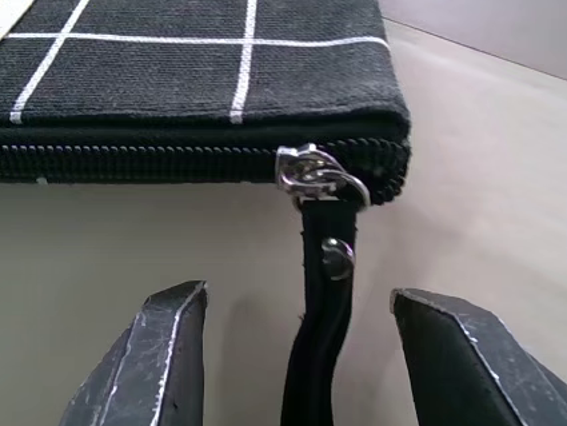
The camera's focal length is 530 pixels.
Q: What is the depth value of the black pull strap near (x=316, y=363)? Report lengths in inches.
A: 4 inches
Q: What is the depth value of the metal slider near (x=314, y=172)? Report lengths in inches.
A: 4 inches
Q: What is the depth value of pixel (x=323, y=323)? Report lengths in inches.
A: 4 inches
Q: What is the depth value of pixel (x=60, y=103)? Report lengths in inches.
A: 4 inches
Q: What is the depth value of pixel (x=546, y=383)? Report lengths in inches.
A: 3 inches
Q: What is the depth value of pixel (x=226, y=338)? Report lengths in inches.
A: 4 inches
